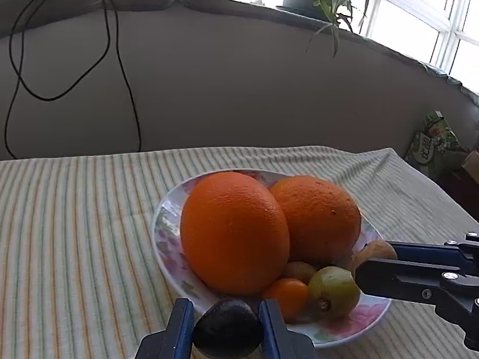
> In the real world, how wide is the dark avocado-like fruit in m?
Around 0.024m, I'd say.
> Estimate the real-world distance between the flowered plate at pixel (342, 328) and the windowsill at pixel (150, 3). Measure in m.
roughly 0.498m
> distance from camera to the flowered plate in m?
About 0.170m from the camera.
